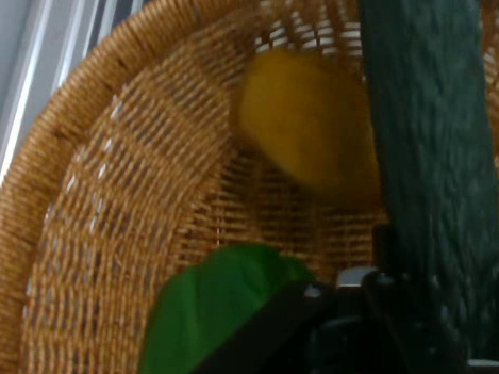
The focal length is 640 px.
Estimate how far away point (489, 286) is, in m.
0.147
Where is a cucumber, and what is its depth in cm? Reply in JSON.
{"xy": [429, 103], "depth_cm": 14.4}
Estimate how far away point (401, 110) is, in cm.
14.7
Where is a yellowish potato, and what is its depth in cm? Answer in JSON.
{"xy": [301, 130], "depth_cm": 25.4}
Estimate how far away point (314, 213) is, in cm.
30.8
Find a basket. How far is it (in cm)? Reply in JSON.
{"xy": [93, 240], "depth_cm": 28.7}
